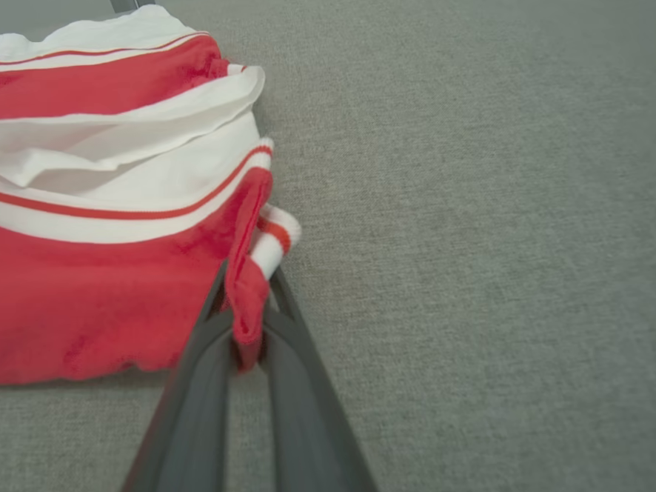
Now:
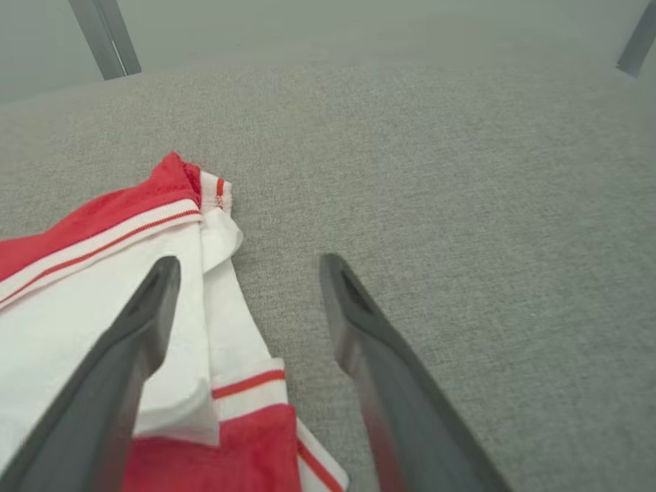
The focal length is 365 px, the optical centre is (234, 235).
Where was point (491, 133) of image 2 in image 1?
[557, 68]
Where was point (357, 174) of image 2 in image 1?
[410, 104]
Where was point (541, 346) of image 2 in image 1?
[619, 288]
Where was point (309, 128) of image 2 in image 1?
[355, 56]
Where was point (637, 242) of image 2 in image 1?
out of view
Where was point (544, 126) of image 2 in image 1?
[615, 65]
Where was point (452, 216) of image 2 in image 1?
[518, 151]
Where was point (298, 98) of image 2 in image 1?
[341, 26]
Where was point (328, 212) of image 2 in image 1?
[378, 141]
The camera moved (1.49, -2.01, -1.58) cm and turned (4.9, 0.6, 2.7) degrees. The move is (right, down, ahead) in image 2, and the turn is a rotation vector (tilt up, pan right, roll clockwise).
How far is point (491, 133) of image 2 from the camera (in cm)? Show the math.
Same point in image 1: (557, 68)
Lens distortion: too large to triangulate
Depth by eye ~ 21.4 cm
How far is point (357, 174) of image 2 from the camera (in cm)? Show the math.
Same point in image 1: (410, 104)
Lens distortion: small
Corrected for the turn = (410, 104) rotated by (-4.9, -0.6, -2.7) degrees = (395, 131)
Disparity in y = 131 - 174 = -43 px
Pixels from centre = 131 - 235 = -104 px
Depth = (focal length * move down - pixels from centre * move ahead) / disparity = (365 * (-2.01) - (-104) * (-1.58)) / (-43) = (-733.65 - 164.32) / (-43) = -897.97 / (-43) = 20.9 cm
